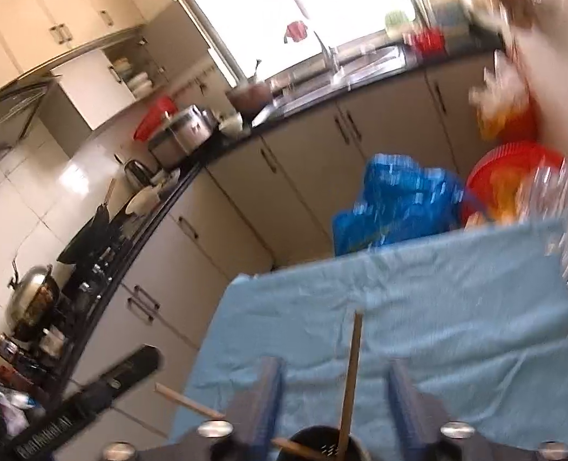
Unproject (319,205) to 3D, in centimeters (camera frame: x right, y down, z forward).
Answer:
(17.0, -11.9, 159.2)

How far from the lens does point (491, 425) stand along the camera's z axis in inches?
9.13

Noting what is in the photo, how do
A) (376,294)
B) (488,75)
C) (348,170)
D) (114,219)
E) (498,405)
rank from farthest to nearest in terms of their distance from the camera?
1. (114,219)
2. (348,170)
3. (488,75)
4. (376,294)
5. (498,405)

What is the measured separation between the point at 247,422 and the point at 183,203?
4.735ft

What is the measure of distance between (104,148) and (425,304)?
1891mm

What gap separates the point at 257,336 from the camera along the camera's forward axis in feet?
1.686

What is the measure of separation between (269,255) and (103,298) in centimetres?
105.1

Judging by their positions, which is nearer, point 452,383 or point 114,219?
point 452,383

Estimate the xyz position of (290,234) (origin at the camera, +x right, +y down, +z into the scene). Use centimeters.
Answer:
(3.3, 2.2, 177.3)

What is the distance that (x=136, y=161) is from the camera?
1.726 m

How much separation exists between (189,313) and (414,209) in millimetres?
1001

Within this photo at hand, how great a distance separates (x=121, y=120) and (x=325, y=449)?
6.896ft

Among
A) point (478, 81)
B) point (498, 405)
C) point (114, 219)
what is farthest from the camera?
point (114, 219)

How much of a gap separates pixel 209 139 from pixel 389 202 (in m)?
1.126

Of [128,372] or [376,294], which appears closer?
[128,372]

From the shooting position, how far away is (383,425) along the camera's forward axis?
29.8 cm

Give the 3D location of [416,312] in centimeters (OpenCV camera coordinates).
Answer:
(16.7, 10.3, 38.7)

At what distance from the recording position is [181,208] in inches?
55.61

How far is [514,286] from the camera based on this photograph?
0.331 m

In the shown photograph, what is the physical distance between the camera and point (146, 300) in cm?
114.0

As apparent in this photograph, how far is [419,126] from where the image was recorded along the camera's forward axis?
3.917 ft

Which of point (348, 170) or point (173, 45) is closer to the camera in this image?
point (348, 170)

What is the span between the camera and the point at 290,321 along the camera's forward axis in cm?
49.9
